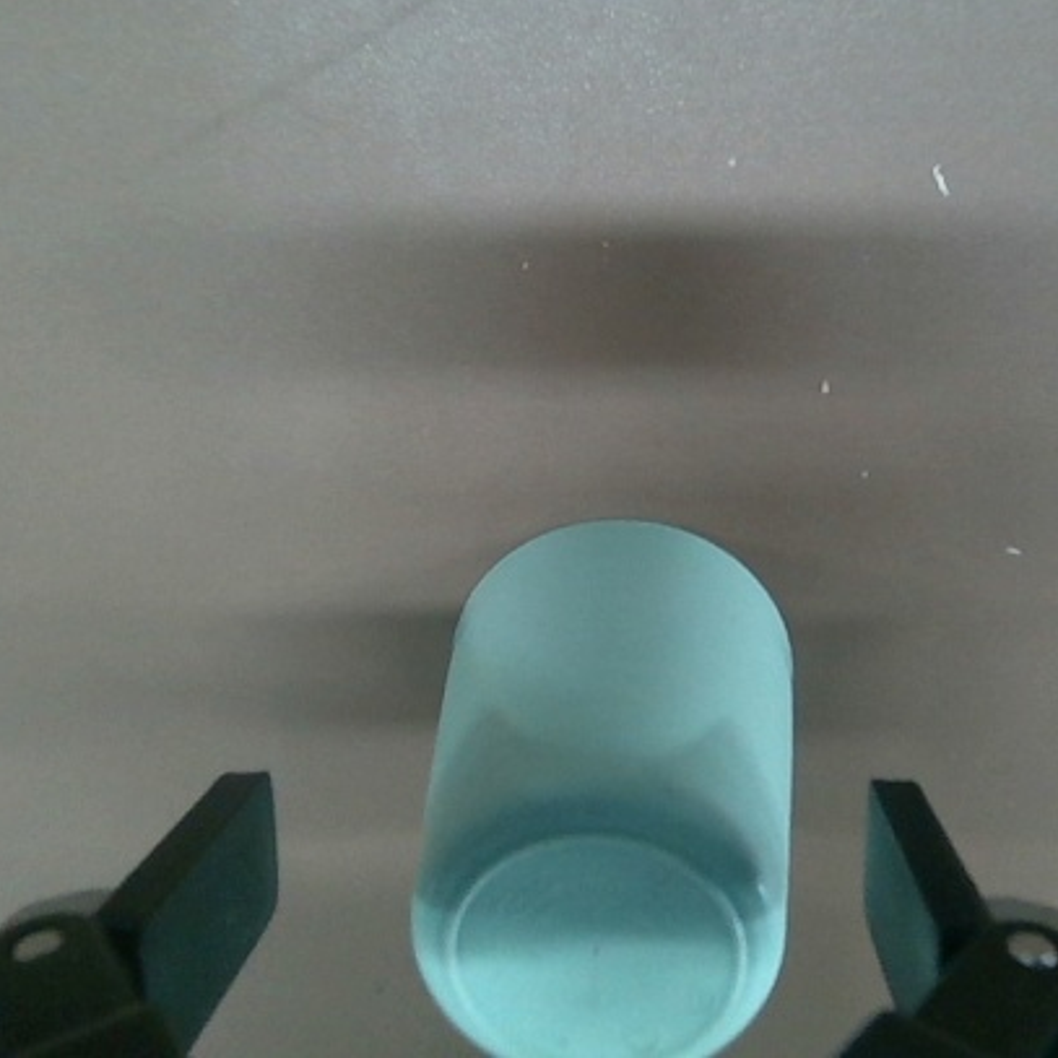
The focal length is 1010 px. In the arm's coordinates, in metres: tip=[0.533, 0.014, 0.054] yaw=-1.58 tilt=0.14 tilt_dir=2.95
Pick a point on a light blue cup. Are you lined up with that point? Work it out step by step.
Light blue cup: pixel (599, 913)
Spot straight below the gripper: (582, 804)
Offset right in the picture: about 0.004 m
Offset up in the picture: about -0.001 m
Picture right, in the arm's axes = (cos(yaw), sin(yaw)) = (cos(-1.58), sin(-1.58)) = (-0.009, -1.000)
Picture up, in the arm's axes = (-sin(yaw), cos(yaw)) = (1.000, -0.009)
Move = offset right * picture right + offset up * picture up = 0.004 * (-0.009, -1.000) + (-0.001) * (1.000, -0.009) = (-0.001, -0.004) m
Goal = tip + move = (0.533, 0.014) + (-0.001, -0.004) = (0.532, 0.010) m
Distance to move = sqrt((-0.001)^2 + (-0.004)^2) = 0.004 m
Lined up (within 0.02 m)? 0.004 < 0.02, so yes
